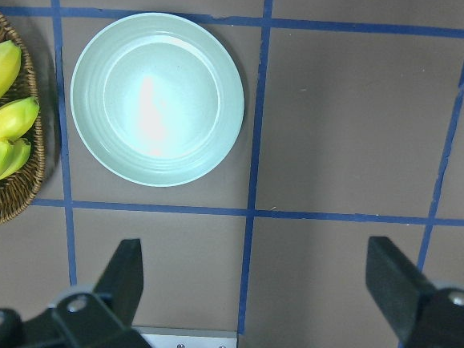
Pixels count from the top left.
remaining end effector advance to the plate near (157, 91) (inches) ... 11.7
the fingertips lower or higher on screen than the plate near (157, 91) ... lower
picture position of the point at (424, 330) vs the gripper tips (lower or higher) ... lower
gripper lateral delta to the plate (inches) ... left 3.9
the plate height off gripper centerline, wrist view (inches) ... up 2.1
